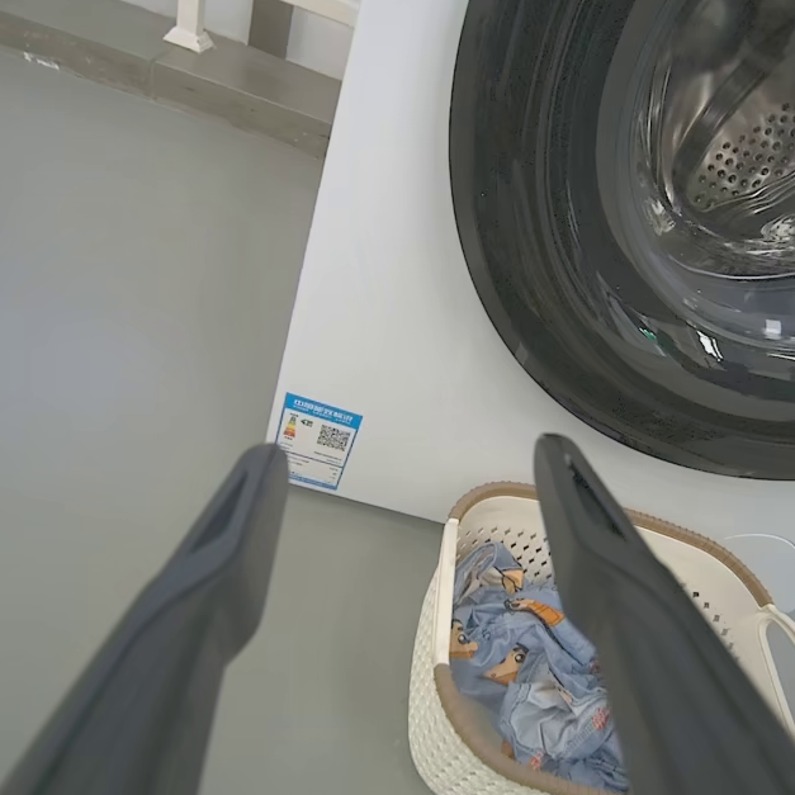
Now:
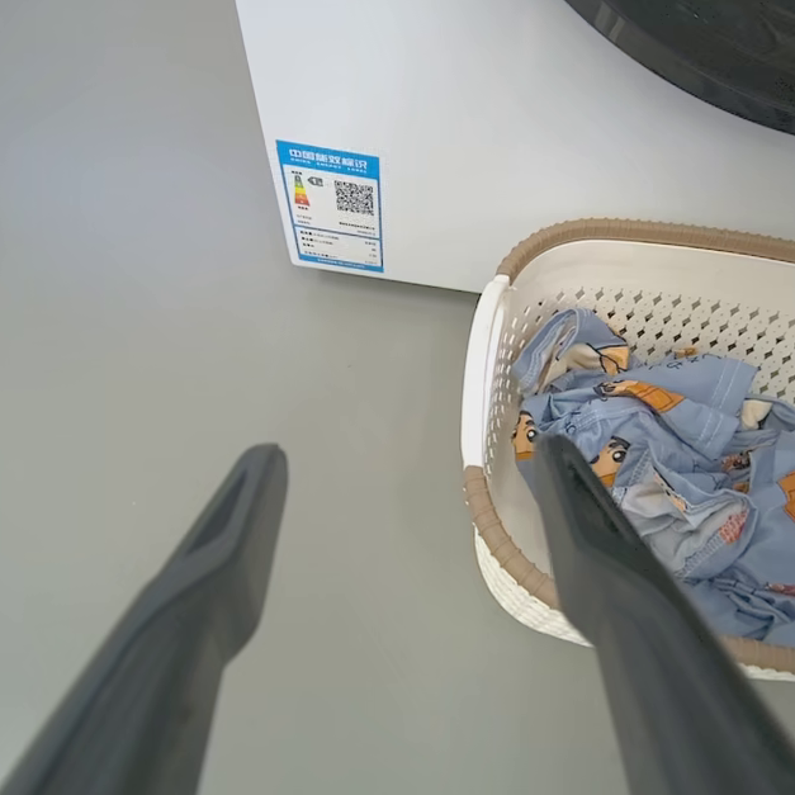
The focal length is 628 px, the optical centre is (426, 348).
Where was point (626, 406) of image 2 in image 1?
[527, 619]
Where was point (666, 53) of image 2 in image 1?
[576, 396]
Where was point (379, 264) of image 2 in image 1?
[335, 484]
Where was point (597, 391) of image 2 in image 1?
[506, 605]
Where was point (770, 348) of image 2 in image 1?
hidden
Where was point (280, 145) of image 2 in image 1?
[288, 395]
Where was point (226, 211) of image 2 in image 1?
[199, 419]
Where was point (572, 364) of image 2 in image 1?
[483, 581]
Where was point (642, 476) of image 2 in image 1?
[537, 675]
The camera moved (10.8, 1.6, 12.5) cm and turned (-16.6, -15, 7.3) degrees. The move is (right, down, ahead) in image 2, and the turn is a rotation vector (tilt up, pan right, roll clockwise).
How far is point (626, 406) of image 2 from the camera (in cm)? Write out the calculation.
In image 1: (527, 619)
Lens distortion: small
Corrected for the turn = (527, 619) rotated by (16.6, 15, -7.3) degrees = (716, 410)
Shift in x = 716 - 626 = 90 px
Pixels from centre = 716 - 426 = 290 px
Depth = (focal length * move right - pixels from centre * move ahead) / shift = (628 * 10.8 - 290 * 12.5) / 90 = (6782.4 - 3625) / 90 = 3157.4 / 90 = 35.1 cm
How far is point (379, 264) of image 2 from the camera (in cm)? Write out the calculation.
In image 1: (335, 484)
Lens distortion: small
Corrected for the turn = (335, 484) rotated by (16.6, 15, -7.3) degrees = (507, 299)
Shift in x = 507 - 379 = 128 px
Pixels from centre = 507 - 426 = 81 px
Depth = (focal length * move right - pixels from centre * move ahead) / shift = (628 * 10.8 - 81 * 12.5) / 128 = (6782.4 - 1012.5) / 128 = 5769.9 / 128 = 45.1 cm
